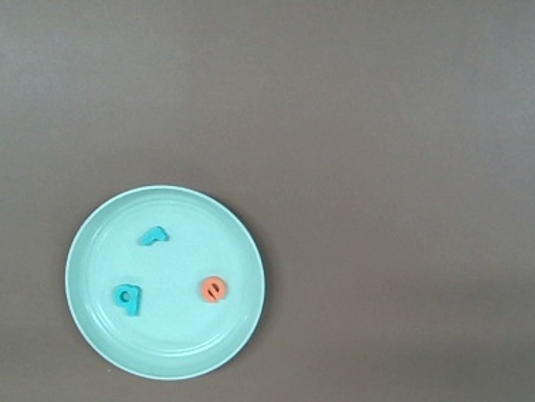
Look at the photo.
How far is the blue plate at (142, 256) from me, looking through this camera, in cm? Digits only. 56.2
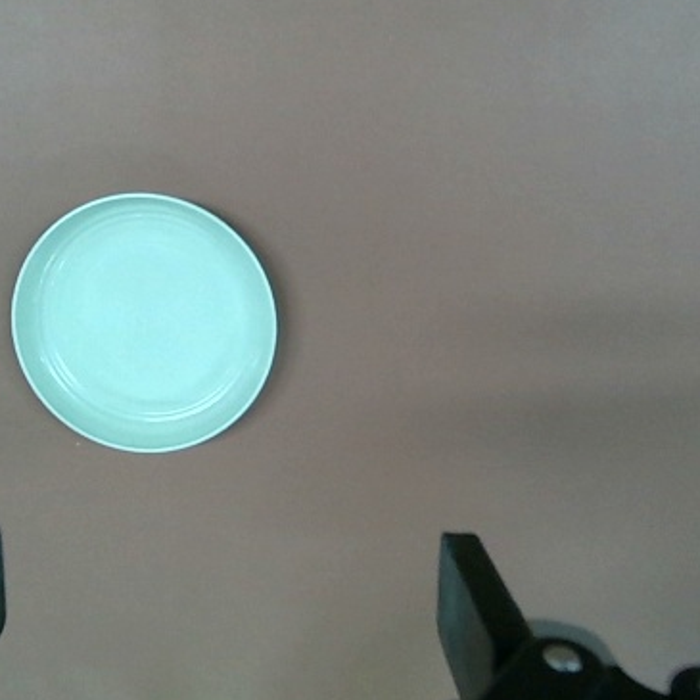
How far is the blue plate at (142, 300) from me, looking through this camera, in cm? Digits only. 57.2
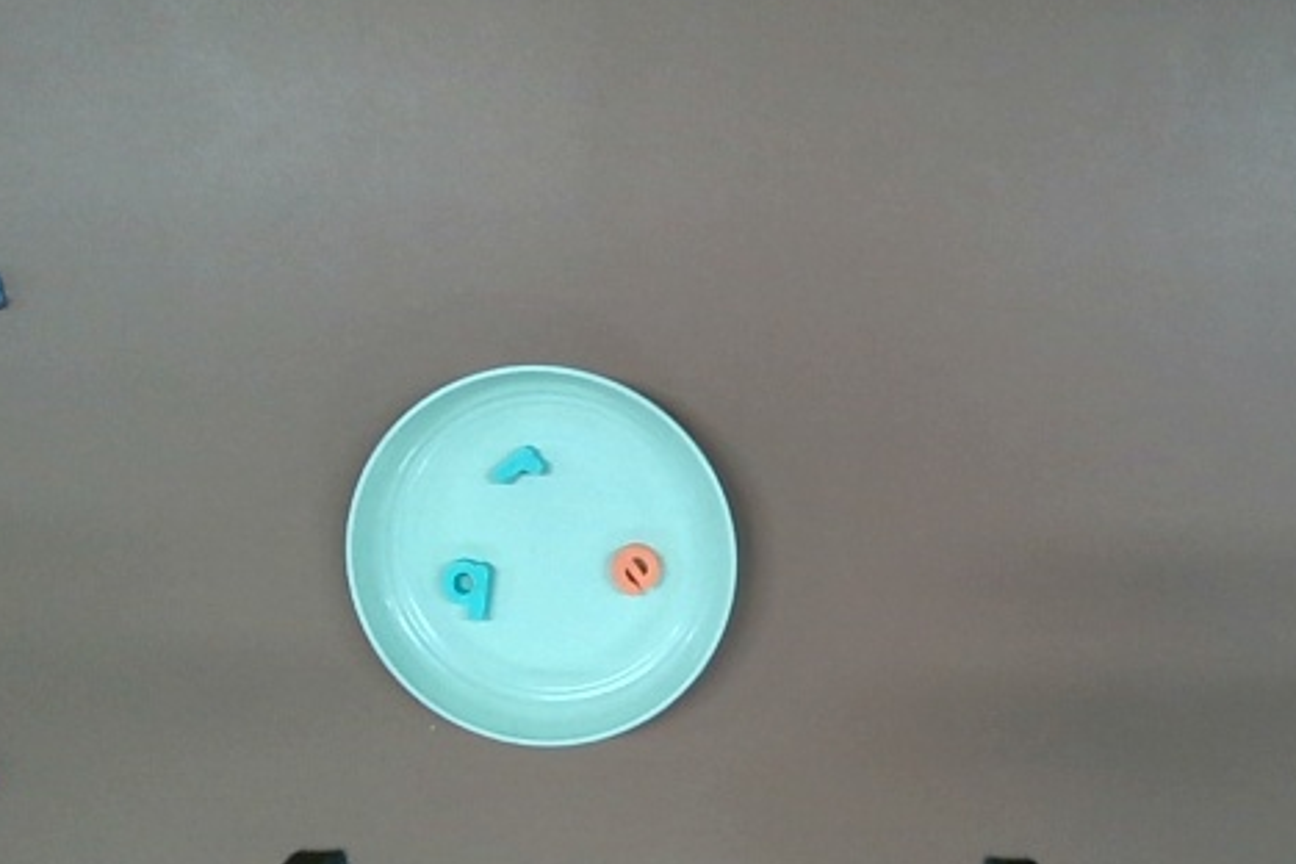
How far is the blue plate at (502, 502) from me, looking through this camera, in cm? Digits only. 56.0
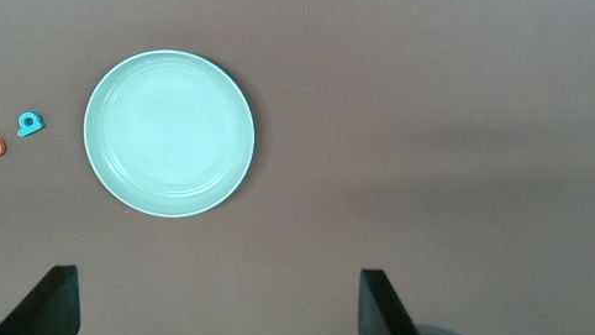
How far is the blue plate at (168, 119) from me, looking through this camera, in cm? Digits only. 57.2
